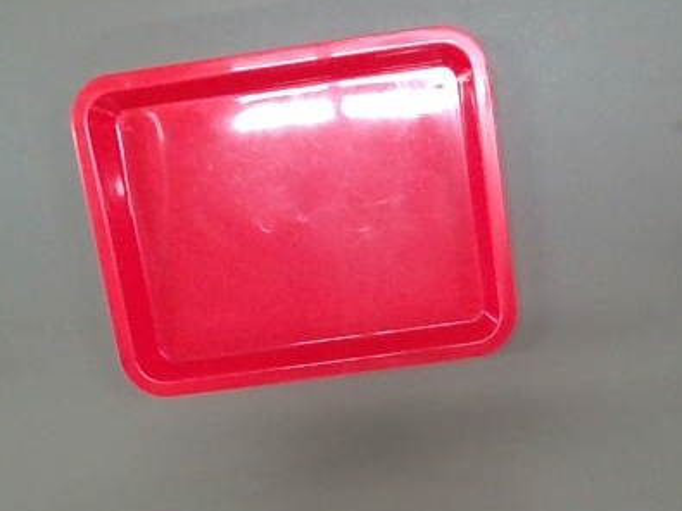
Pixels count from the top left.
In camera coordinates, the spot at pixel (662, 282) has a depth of 54.5 cm.
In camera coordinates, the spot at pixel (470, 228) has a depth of 55.3 cm.
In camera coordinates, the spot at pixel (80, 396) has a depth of 60.4 cm.
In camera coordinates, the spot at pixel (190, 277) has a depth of 57.9 cm.
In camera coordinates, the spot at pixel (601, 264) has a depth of 54.8 cm.
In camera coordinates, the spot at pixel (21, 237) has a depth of 59.5 cm.
